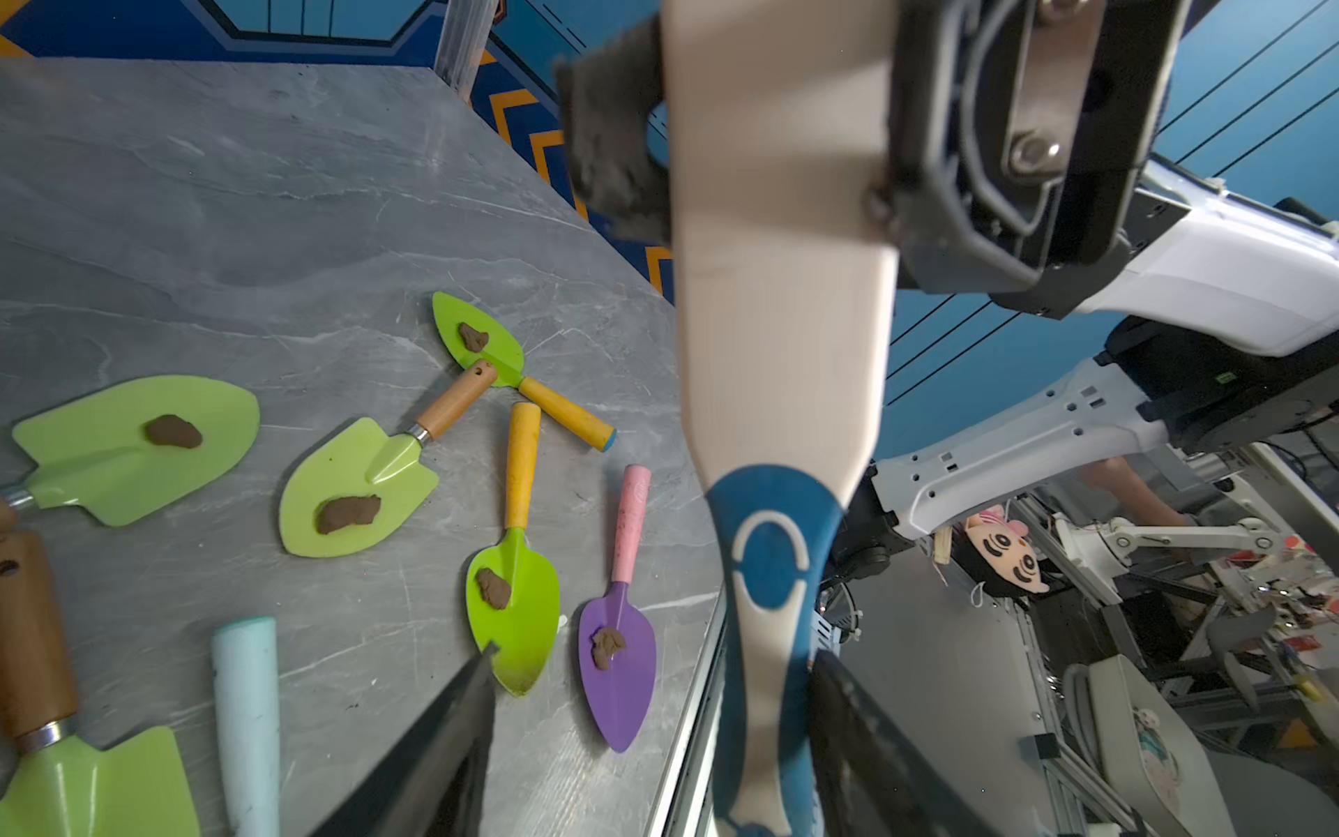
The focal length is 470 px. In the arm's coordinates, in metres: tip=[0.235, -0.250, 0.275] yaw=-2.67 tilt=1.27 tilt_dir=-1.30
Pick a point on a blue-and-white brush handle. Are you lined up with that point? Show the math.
Blue-and-white brush handle: pixel (775, 434)
Where the gripper would land if lowered straight down: (655, 676)
Error right in the image ≈ -0.009 m (as if seen from straight overhead; perspective puts the point's pixel right of the landing spot)
Error up in the image ≈ 0.022 m
Image right, in the arm's axes = (cos(yaw), sin(yaw)) = (cos(-2.67), sin(-2.67)) = (-0.891, -0.454)
Image up, in the arm's axes = (-sin(yaw), cos(yaw)) = (0.454, -0.891)
Move = error right × image right + error up × image up = -0.009 × (-0.891, -0.454) + 0.022 × (0.454, -0.891) = (0.018, -0.016) m
New position = tip + move = (0.235, -0.250) + (0.018, -0.016) = (0.253, -0.266) m
Length of the move = √(0.018² + (-0.016)²) = 0.024 m
Lined up (within 0.02 m)? 0.024 ≥ 0.02, so no
